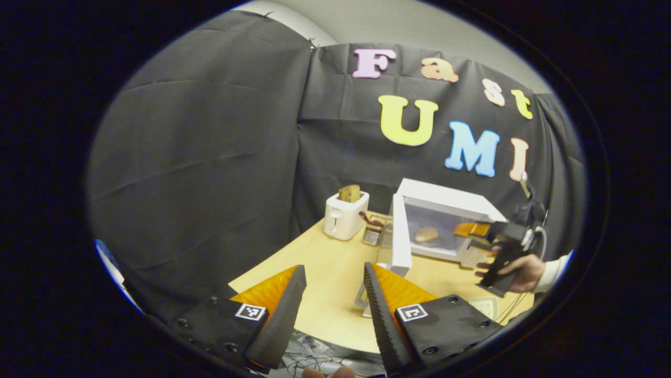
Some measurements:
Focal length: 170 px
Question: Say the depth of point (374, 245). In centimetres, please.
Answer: 64.7 centimetres.

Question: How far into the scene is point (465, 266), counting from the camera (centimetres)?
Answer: 46.8 centimetres.

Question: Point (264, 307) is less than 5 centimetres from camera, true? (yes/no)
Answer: No.

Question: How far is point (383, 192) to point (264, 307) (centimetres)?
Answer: 96.8 centimetres.

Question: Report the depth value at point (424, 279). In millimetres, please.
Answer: 443 millimetres.

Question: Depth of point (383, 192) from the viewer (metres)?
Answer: 0.979 metres.

